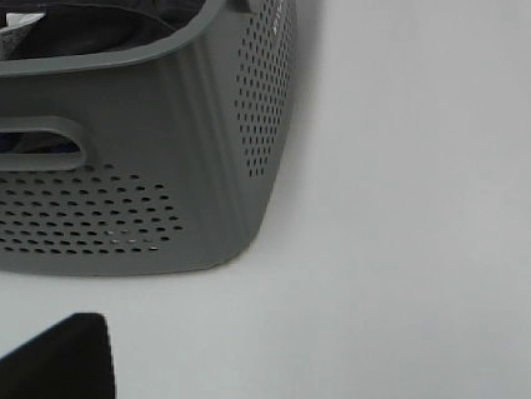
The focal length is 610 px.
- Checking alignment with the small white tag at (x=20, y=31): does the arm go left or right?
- From what I can see, left.
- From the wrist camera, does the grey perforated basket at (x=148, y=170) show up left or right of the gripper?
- My answer: left.
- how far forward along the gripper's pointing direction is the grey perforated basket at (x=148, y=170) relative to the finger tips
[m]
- Around 0.217 metres forward.
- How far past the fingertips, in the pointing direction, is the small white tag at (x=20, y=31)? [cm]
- 30.9 centimetres or so.
